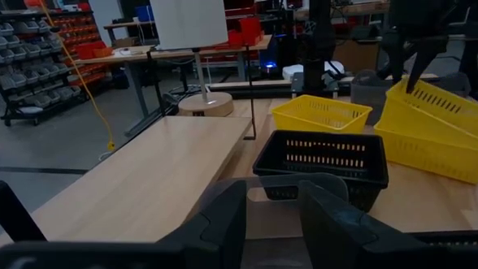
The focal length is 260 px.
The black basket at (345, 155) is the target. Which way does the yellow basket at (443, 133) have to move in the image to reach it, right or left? left
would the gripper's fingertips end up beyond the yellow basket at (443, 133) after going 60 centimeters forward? Yes.
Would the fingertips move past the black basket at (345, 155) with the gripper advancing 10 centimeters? No.
